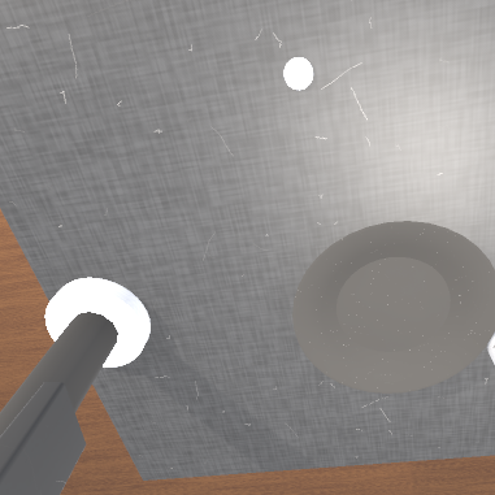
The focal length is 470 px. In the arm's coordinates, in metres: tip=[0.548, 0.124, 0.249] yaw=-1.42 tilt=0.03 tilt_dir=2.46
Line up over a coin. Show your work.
Coin: at (298, 73)
Where the gripper would land: (318, 112)
Offset right in the image: about -0.014 m
Offset up in the image: about 0.026 m
Image right, in the arm's axes = (cos(yaw), sin(yaw)) = (cos(-1.42), sin(-1.42)) = (0.150, -0.989)
Image up, in the arm's axes = (-sin(yaw), cos(yaw)) = (0.989, 0.150)
Move = offset right * image right + offset up * image up = -0.014 * (0.150, -0.989) + 0.026 * (0.989, 0.150) = (0.024, 0.018) m
Target = tip + move = (0.548, 0.124) + (0.024, 0.018) = (0.572, 0.142) m
Distance to move = sqrt(0.024^2 + 0.018^2) = 0.030 m
Lined up to begin with (within 0.02 m)? 0.030 >= 0.02, so no
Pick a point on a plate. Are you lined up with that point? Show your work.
Plate: at (396, 307)
Where the gripper would land: (318, 112)
Offset right in the image: about 0.070 m
Offset up in the image: about -0.162 m
Image right, in the arm's axes = (cos(yaw), sin(yaw)) = (cos(-1.42), sin(-1.42)) = (0.150, -0.989)
Image up, in the arm's axes = (-sin(yaw), cos(yaw)) = (0.989, 0.150)
Move = offset right * image right + offset up * image up = 0.070 * (0.150, -0.989) + (-0.162) * (0.989, 0.150) = (-0.150, -0.094) m
Target = tip + move = (0.548, 0.124) + (-0.150, -0.094) = (0.398, 0.030) m
Distance to move = sqrt((-0.150)^2 + (-0.094)^2) = 0.177 m
Lined up (within 0.02 m)? 0.177 >= 0.02, so no
